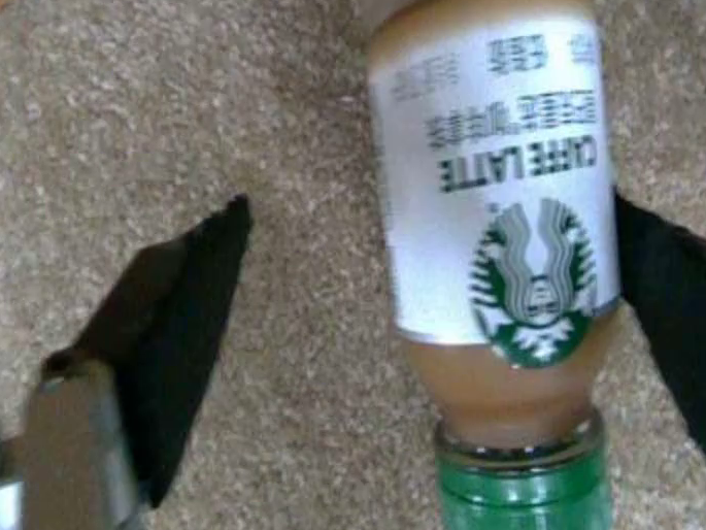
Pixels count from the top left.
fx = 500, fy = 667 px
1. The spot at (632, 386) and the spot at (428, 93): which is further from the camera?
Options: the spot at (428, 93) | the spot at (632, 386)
the spot at (632, 386)
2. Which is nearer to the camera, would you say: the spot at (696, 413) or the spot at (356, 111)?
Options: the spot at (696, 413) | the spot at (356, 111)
the spot at (696, 413)
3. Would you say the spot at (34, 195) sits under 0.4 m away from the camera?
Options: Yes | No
Yes
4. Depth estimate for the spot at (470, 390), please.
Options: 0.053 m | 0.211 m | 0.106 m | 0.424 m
0.106 m
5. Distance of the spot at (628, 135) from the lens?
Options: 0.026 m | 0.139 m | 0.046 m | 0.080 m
0.139 m
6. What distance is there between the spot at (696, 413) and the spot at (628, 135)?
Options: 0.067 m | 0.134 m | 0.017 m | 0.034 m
0.067 m
